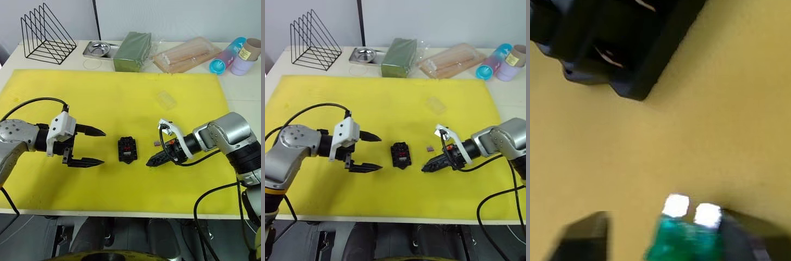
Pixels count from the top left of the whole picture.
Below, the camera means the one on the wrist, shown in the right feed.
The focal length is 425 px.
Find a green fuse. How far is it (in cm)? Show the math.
Pixel: (684, 249)
Opposite edges: (657, 227), (719, 250)
Span in pixels = sqrt((719 - 657)**2 + (250 - 227)**2) = 66 px
Actual span ~ 1.5 cm
Depth = focal length * actual span / span in pixels = 425 * 1.5 / 66 = 9.7 cm
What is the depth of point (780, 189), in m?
0.09
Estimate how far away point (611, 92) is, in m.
0.13
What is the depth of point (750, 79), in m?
0.10
